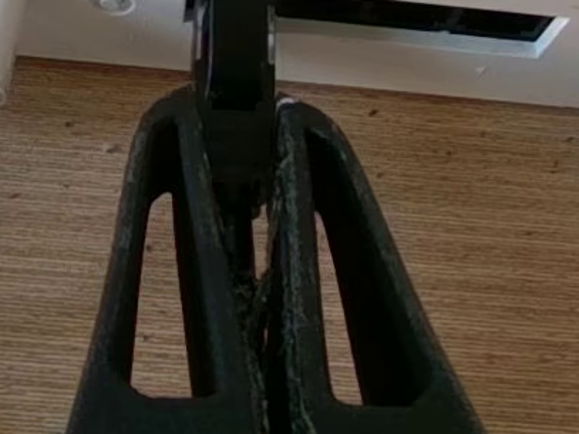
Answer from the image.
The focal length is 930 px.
Relative to the camera, the spot at (192, 30) sits at a depth of 136 millimeters.
Taking depth into account, the spot at (115, 107) and the spot at (350, 61) are 38 millimeters apart.
The distance from the camera to the spot at (350, 61) comes out to 147 millimeters.
The front-to-back separation from the spot at (202, 57) back to the spot at (545, 171) is 32 millimeters.
Checking the spot at (59, 406) against the spot at (531, 209), the farther from the camera turns out to be the spot at (531, 209).
The distance from the spot at (545, 171) to the spot at (192, 30) is 63 millimeters.
In the real scene, the spot at (59, 406) and the spot at (202, 57) are separated by 53 millimeters, point to point.
The distance from the camera to the spot at (115, 107) comes out to 148 millimeters.
